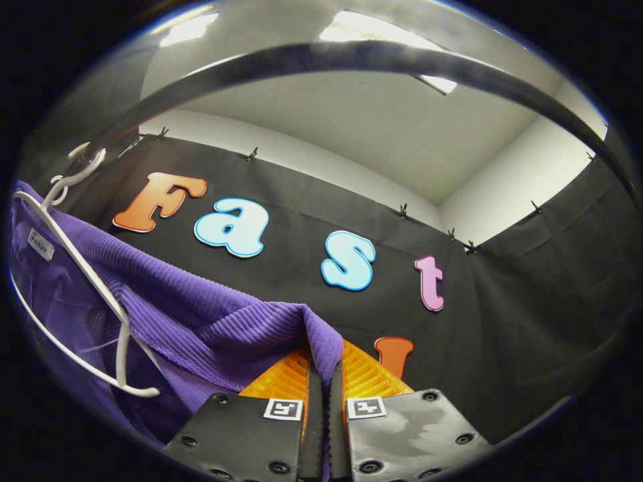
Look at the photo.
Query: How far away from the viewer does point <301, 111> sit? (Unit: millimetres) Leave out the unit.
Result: 772
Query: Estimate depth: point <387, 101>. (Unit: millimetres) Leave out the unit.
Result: 684
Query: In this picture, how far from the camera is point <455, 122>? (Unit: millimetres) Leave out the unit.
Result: 686
